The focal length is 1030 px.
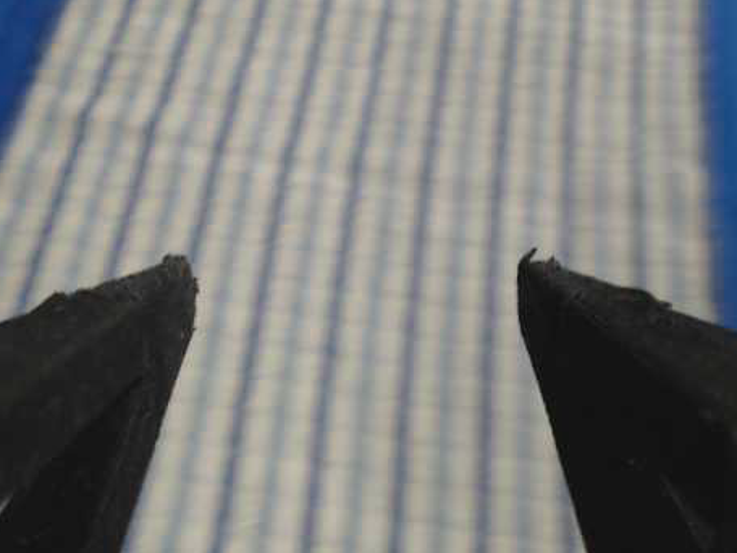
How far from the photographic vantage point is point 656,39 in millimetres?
421

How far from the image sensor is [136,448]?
0.14m

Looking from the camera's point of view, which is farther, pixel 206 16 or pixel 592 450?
pixel 206 16

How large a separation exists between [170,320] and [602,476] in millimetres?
64

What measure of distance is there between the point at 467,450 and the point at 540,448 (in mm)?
23

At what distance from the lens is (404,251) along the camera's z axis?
0.36 meters

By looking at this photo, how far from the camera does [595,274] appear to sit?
361 millimetres

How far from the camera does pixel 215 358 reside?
335mm

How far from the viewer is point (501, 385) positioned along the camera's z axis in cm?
33.7

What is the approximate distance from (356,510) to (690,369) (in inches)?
8.48

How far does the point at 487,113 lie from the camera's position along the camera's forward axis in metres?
0.40

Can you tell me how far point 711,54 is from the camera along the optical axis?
0.42m

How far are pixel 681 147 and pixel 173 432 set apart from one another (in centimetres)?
21.7

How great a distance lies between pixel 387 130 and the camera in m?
0.39

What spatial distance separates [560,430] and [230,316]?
0.21m

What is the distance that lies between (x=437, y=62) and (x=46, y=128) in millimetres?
153

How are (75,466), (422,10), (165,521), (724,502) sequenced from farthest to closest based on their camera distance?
1. (422,10)
2. (165,521)
3. (75,466)
4. (724,502)

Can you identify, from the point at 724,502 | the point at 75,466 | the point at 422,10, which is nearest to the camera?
the point at 724,502

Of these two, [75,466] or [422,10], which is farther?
[422,10]

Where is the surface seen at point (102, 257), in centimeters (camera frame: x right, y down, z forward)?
(-9.2, -0.6, 35.3)

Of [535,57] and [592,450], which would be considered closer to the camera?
[592,450]

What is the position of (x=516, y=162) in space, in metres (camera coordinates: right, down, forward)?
(0.055, -0.043, 0.384)

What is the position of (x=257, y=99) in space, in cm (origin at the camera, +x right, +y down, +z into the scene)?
(-4.2, -6.8, 39.1)
